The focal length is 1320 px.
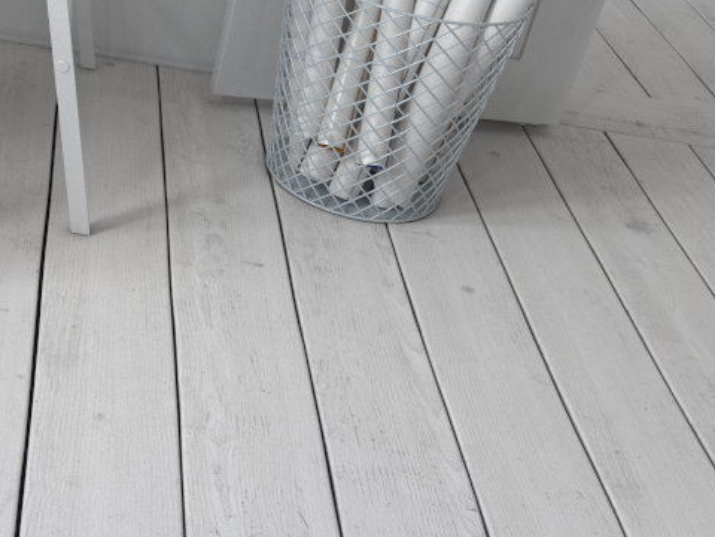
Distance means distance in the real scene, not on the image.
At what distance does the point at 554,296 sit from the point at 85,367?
2.51 ft

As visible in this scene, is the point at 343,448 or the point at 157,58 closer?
the point at 343,448

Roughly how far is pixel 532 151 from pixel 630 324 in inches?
21.5

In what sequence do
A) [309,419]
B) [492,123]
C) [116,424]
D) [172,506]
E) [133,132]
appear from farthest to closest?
[492,123] → [133,132] → [309,419] → [116,424] → [172,506]

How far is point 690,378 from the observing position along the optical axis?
191cm

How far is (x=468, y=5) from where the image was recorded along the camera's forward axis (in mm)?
1978

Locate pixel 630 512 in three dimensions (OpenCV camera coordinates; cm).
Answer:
(32, 29, 160)

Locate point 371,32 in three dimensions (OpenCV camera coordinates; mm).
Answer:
(20, -355, 2014)

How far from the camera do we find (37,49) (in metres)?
2.30

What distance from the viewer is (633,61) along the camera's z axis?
300cm

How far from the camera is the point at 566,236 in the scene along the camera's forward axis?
2187mm

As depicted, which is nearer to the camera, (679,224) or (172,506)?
(172,506)

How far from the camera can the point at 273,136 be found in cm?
211

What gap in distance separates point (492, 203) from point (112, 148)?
63 centimetres

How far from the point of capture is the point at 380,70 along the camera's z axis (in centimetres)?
199

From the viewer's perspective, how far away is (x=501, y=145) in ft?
7.99

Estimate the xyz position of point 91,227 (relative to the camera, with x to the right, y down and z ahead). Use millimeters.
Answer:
(-374, -58, 1834)

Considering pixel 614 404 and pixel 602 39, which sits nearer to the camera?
pixel 614 404

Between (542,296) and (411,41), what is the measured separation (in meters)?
0.43

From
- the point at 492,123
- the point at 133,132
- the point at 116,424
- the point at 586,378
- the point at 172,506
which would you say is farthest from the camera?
the point at 492,123

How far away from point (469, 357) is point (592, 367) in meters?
0.18

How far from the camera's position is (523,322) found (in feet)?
6.30

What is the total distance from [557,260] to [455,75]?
365 millimetres
